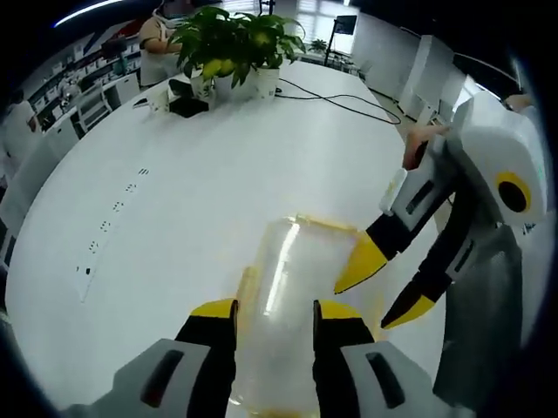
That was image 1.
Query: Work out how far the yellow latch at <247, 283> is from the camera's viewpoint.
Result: 19.8 cm, roughly.
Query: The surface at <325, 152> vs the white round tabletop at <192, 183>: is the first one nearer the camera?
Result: No
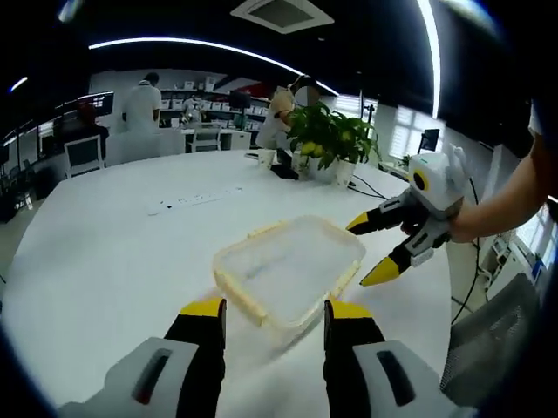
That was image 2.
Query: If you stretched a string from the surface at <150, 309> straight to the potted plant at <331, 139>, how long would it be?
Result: Looks like 68.2 cm.
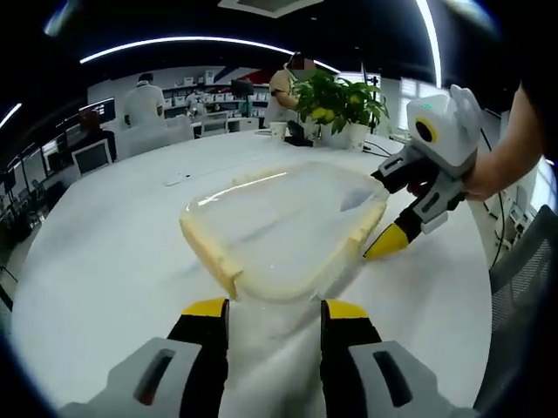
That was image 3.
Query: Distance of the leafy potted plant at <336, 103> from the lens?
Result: 54.8 cm or so.
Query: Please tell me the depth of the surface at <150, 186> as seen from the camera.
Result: Looks like 33.8 cm.
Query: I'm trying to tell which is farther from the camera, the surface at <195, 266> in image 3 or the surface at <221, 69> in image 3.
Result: The surface at <221, 69> in image 3 is more distant.
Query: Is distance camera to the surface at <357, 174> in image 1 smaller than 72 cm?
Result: Yes
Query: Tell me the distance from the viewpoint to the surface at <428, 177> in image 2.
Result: Its depth is about 14.8 cm.
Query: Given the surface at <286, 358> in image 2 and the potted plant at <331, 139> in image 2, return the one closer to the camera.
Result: The surface at <286, 358> in image 2.
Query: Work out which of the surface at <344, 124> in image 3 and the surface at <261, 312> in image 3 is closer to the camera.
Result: That would be the surface at <261, 312> in image 3.
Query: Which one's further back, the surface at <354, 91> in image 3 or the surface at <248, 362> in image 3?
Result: The more distant is the surface at <354, 91> in image 3.
